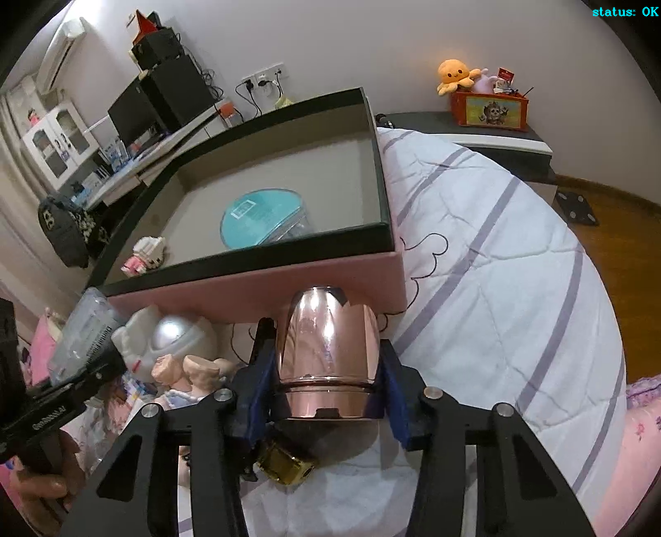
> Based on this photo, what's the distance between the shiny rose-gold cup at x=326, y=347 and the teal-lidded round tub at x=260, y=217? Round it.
9 centimetres
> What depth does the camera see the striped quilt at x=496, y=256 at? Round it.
12 centimetres
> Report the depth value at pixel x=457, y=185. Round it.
16 centimetres
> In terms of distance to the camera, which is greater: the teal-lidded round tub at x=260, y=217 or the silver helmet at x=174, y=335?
the teal-lidded round tub
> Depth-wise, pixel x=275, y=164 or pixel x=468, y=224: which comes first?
pixel x=468, y=224
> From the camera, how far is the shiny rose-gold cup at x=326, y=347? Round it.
9 centimetres
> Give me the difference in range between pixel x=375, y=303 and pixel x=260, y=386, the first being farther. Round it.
4 centimetres
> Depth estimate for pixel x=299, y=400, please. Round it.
8 centimetres
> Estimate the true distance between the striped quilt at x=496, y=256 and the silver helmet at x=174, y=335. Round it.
19 centimetres
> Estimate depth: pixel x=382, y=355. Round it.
10 centimetres
